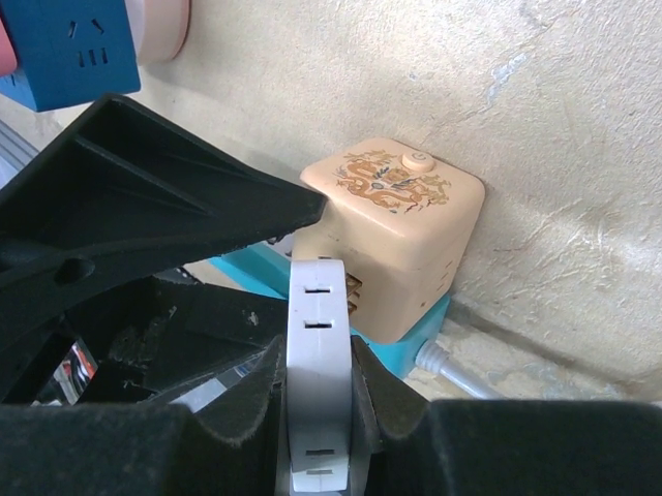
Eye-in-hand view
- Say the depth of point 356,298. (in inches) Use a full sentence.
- In camera coordinates, point 356,298 has a depth of 6.6in.
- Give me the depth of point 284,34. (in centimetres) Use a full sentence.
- The distance from the camera to point 284,34 is 21.4cm.
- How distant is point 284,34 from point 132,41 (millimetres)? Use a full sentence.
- Between point 132,41 and point 284,34, the distance is 94mm.
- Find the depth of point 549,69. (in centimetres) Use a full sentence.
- Measured from the camera, point 549,69 is 14.7cm away.
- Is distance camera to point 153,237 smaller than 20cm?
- yes
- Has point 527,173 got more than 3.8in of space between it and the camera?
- yes
